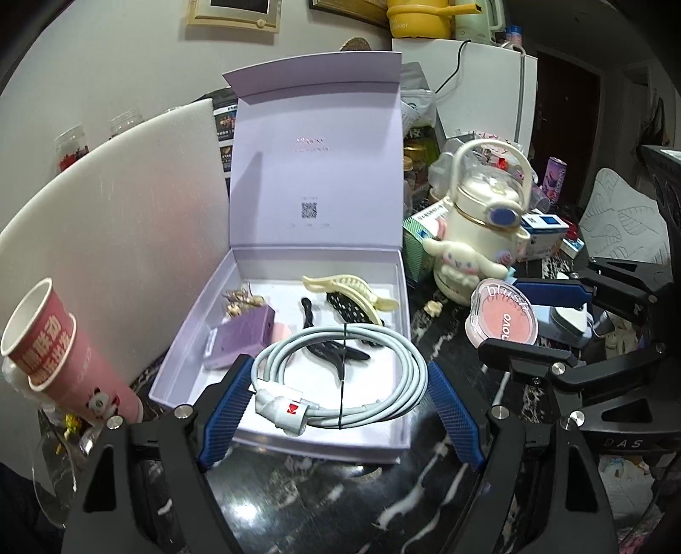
How far is the surface at (381, 246) from where the picture was taken in cm? Say it as you would aloud.
Answer:
Thirty-one centimetres.
How far is the surface at (364, 108) from me, looking through this camera in cm? Say it as you would aloud.
Answer:
Twenty-seven centimetres.
What's the depth to the surface at (188, 169) in cm? Say it as you would aloud.
Answer:
Twenty-three centimetres.
Does the surface at (453, 307) fall at a range of less than 24 centimetres from the camera? Answer yes or no.
Answer:
No.
How far from the camera would you say the surface at (373, 415) is in cm? Say it as you would aloud.
Answer:
Ten centimetres.
Where along the depth axis is the surface at (355, 267), counting from the camera in cm? Say it as you would aloud.
Answer:
Thirty-three centimetres.
